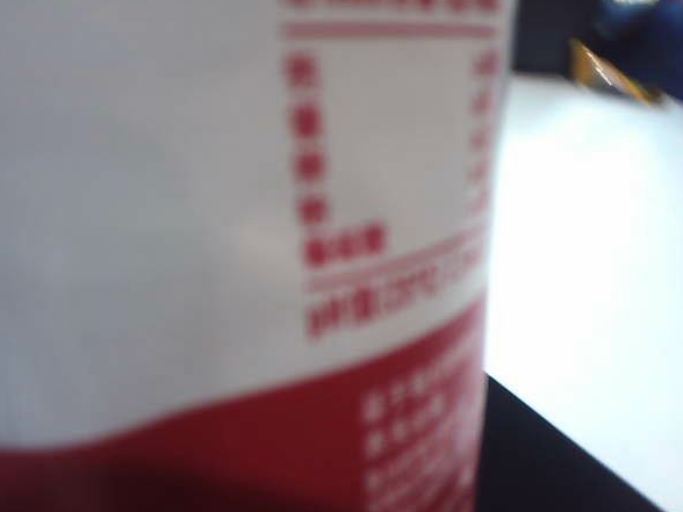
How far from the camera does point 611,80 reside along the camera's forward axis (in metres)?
0.478

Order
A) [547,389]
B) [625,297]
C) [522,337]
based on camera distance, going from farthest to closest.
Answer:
[625,297]
[522,337]
[547,389]

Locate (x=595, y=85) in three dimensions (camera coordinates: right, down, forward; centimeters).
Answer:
(23.2, -15.6, 48.5)

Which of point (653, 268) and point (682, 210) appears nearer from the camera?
point (653, 268)

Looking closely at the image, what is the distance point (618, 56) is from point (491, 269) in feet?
1.182

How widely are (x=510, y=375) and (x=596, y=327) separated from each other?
2.30 inches

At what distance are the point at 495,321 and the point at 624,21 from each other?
1.348 ft

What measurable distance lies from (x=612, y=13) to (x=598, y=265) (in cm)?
35.5

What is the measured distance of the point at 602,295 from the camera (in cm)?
26.4

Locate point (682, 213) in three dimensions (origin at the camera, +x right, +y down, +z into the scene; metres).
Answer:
(0.218, -0.028, 0.339)

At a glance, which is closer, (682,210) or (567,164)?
(682,210)

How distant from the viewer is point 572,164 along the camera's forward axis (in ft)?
1.235

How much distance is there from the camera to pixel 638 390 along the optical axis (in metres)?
0.218

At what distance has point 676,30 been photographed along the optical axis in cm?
46.3

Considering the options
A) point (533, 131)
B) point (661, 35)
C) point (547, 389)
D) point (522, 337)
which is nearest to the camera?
point (547, 389)

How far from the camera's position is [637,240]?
30.7cm

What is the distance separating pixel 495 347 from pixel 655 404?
6.5 centimetres

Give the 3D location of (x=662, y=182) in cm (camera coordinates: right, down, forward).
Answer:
(22.4, -5.1, 36.9)

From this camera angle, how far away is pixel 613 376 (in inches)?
8.79

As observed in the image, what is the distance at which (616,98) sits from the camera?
0.487 meters

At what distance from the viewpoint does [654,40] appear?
47.7 centimetres

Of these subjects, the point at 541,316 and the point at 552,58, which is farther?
the point at 552,58

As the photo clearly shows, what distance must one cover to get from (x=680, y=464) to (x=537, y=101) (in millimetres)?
349
